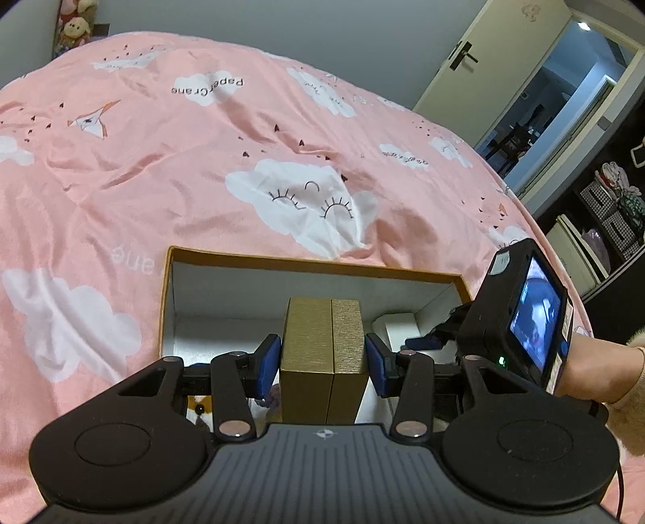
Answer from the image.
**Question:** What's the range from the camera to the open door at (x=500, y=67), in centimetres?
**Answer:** Looks like 159.5 centimetres.

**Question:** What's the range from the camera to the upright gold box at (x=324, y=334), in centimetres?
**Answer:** Looks like 13.8 centimetres.

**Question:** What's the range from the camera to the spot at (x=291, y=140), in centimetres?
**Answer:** Looks like 52.8 centimetres.

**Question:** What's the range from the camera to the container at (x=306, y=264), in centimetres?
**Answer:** Looks like 23.7 centimetres.

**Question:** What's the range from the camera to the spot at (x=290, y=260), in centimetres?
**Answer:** Looks like 22.9 centimetres.

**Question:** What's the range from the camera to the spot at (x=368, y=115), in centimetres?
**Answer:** Looks like 87.4 centimetres.

